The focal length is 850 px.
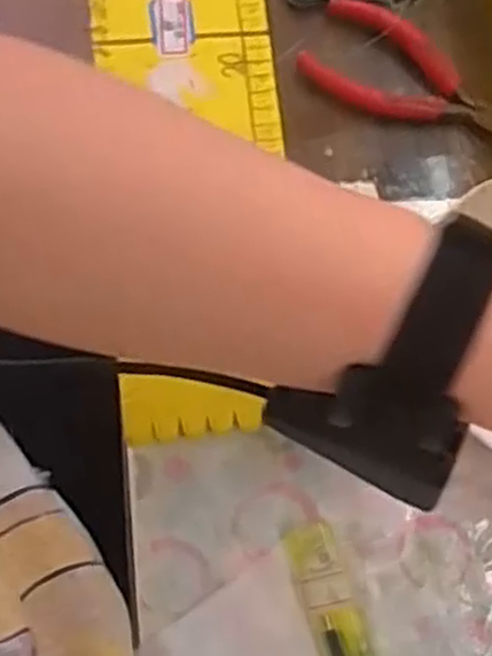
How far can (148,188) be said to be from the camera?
24.6 cm

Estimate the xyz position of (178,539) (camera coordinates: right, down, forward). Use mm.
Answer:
(-28, 88, 351)

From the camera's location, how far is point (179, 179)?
24.6cm

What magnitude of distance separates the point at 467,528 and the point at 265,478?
3.44 inches

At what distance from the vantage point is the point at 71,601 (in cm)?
32.8

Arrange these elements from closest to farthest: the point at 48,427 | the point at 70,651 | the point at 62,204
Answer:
the point at 62,204 → the point at 70,651 → the point at 48,427

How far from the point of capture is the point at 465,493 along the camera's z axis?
35.4cm

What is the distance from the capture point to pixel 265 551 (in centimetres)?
34.8

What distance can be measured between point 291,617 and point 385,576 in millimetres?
43

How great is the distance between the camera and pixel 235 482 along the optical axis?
357mm

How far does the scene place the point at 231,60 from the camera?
1.294 feet

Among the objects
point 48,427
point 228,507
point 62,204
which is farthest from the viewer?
point 48,427

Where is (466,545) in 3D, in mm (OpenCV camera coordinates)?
(92, 91, 349)

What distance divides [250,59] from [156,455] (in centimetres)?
18.6

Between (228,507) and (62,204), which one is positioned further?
(228,507)

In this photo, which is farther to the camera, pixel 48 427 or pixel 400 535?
pixel 48 427

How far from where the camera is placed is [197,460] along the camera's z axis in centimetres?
35.9

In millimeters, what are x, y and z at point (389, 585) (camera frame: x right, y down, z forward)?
(59, 106, 344)

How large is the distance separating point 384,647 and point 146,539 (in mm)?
106

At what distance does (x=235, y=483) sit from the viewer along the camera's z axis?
35.7 cm

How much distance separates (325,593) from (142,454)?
3.72 inches

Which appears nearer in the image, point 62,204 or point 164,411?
point 62,204

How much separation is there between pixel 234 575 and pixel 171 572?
2.6 centimetres
